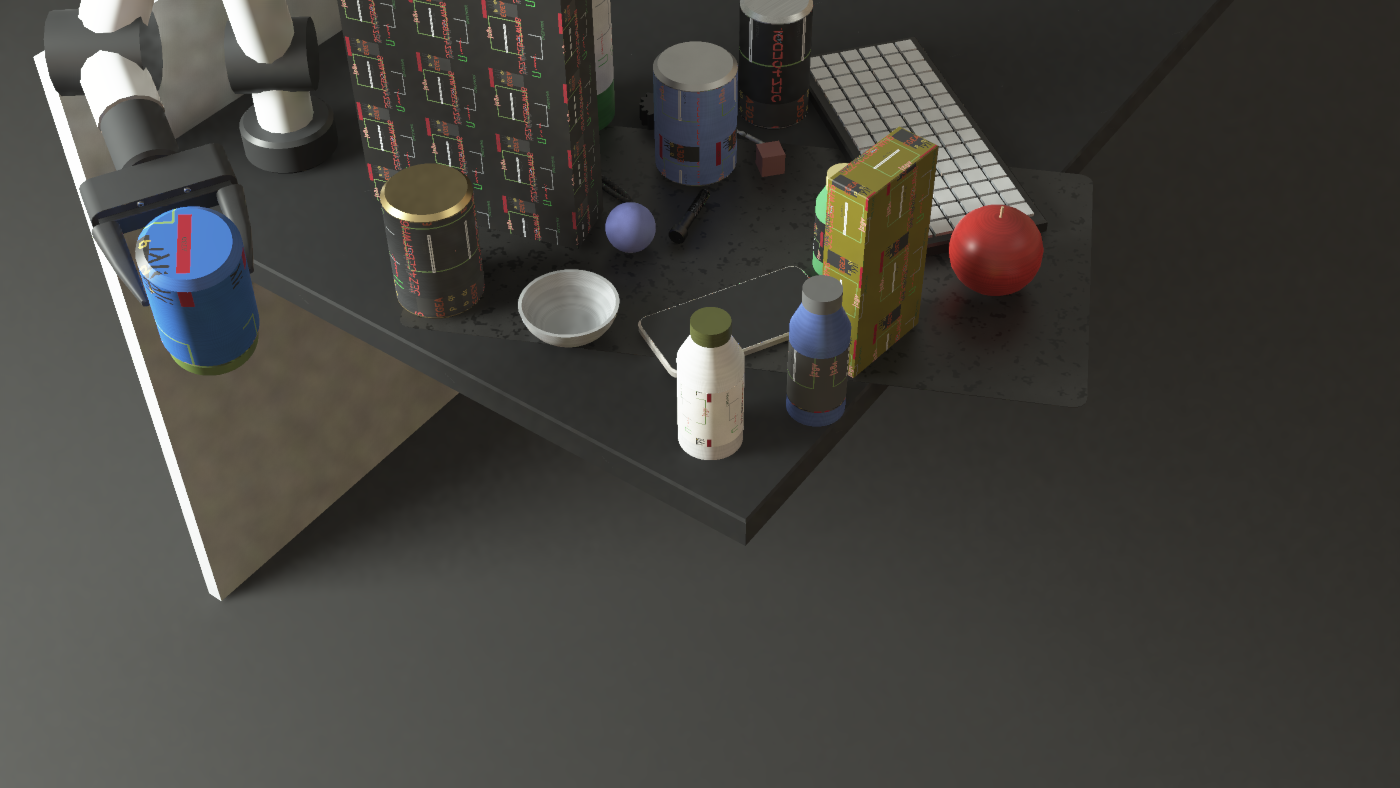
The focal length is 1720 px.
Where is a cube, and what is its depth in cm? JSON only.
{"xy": [770, 158], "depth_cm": 154.8}
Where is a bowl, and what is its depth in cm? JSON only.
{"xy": [568, 307], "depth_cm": 143.1}
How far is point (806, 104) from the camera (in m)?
1.612
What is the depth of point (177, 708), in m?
1.884
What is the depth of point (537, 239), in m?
1.498
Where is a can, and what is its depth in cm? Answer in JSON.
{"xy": [433, 240], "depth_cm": 136.5}
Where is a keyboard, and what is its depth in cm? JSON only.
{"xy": [925, 107], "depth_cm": 160.7}
